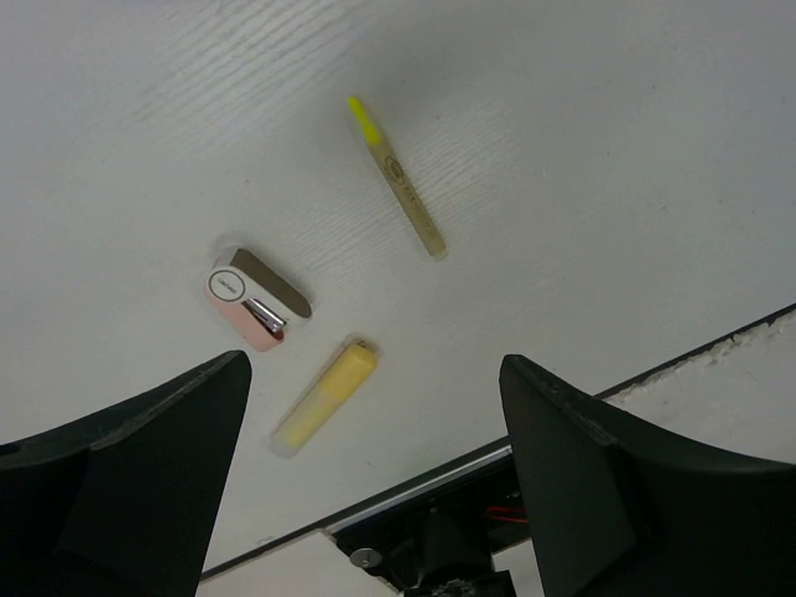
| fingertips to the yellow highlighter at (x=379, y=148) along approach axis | 15 cm |
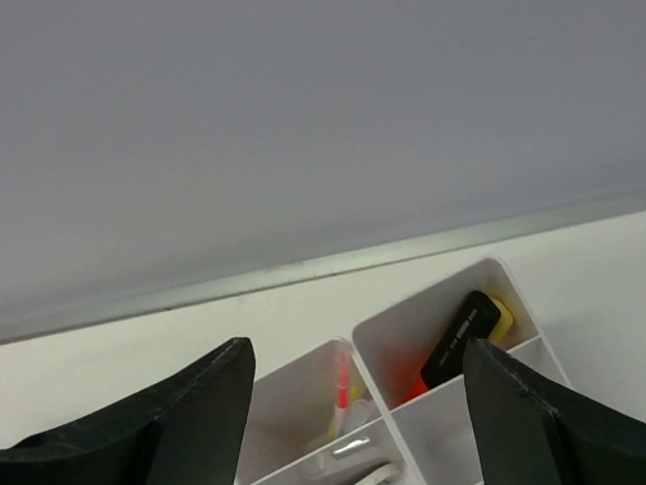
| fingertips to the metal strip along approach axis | 25 cm |
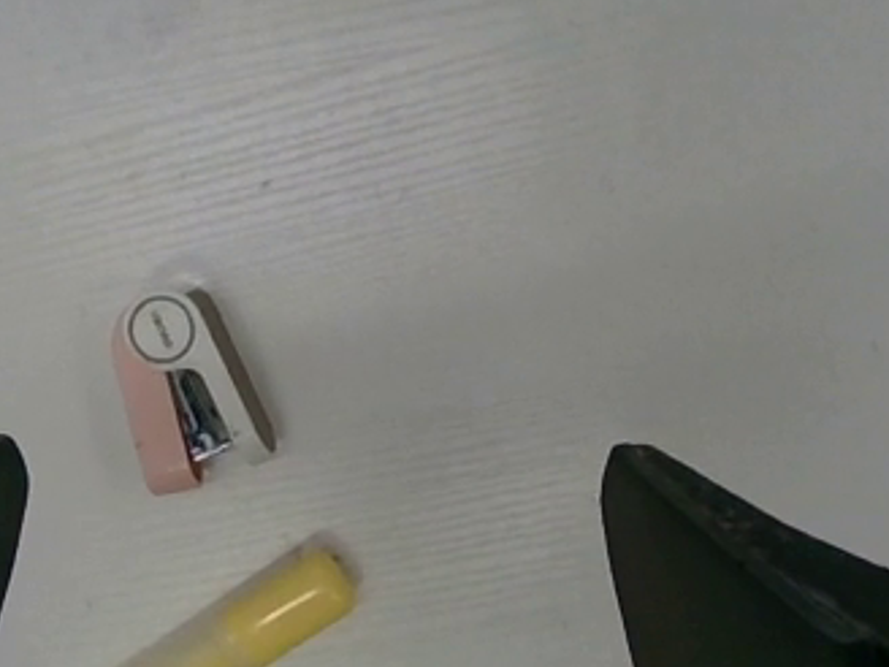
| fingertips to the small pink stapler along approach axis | 12 cm |
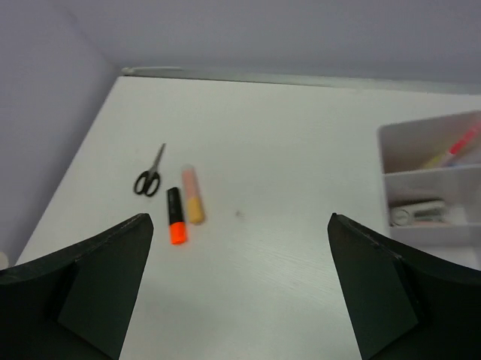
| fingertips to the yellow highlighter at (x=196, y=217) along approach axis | 19 cm |
